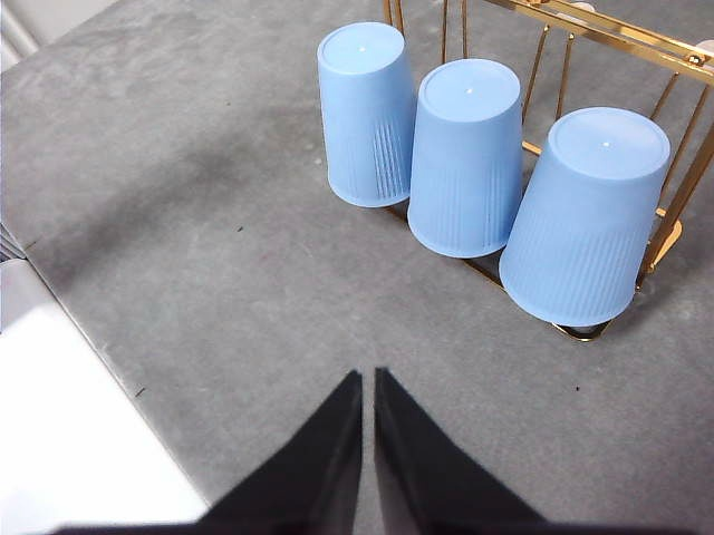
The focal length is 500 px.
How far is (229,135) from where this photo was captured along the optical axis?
523 mm

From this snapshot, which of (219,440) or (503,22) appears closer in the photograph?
(219,440)

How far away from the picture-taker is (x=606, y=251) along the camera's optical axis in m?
0.24

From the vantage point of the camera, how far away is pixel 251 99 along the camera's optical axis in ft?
1.80

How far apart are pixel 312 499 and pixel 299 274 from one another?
347mm

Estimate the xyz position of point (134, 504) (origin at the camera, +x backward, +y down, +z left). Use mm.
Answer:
(-337, 159, 154)

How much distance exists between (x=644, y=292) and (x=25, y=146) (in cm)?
64.4

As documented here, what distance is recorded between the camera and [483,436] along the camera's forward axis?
321 mm

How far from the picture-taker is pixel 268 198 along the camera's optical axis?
465 millimetres

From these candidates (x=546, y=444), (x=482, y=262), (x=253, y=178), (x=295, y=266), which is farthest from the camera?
(x=253, y=178)

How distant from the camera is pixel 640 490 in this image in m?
0.29

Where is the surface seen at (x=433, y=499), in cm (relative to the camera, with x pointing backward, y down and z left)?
(-7.1, 3.3, -0.9)

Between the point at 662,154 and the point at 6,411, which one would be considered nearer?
the point at 662,154

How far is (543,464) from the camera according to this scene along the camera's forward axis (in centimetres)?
30.6

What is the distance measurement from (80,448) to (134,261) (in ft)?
0.53

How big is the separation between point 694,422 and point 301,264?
29.2cm

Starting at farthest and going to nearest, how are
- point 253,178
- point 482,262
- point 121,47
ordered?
point 121,47 → point 253,178 → point 482,262

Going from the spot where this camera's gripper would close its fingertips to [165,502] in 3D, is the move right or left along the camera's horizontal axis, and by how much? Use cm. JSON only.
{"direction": "left", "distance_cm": 13.3}

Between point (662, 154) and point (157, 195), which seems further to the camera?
point (157, 195)

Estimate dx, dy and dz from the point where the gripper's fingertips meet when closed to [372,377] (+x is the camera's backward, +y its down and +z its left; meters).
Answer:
(-0.232, 0.049, -0.003)

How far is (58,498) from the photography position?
348mm

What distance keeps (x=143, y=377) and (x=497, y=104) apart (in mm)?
319

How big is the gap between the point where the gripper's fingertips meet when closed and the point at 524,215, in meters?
0.17

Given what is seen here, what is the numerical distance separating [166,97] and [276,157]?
0.604 ft

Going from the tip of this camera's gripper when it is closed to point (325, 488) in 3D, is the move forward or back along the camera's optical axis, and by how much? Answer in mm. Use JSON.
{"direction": "back", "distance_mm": 49}

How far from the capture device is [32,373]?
0.41m

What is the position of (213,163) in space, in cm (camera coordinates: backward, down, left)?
(-50.4, -10.3, 15.2)
